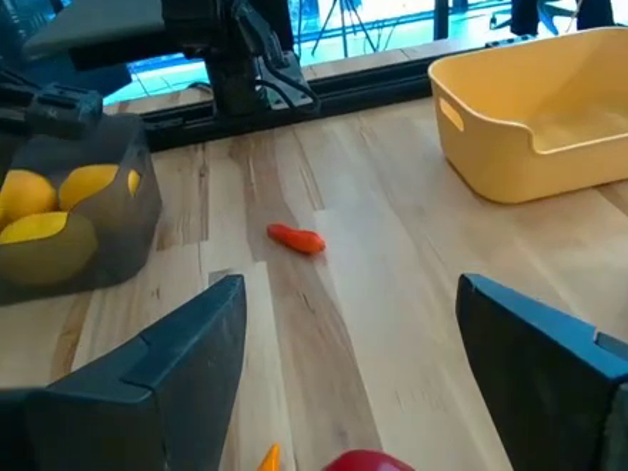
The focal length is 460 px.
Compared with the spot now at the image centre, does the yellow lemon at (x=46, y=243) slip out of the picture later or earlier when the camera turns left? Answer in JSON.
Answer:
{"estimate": "later"}
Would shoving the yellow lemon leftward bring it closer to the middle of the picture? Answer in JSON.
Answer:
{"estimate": "no"}
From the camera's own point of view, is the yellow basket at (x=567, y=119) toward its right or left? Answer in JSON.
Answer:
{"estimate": "right"}
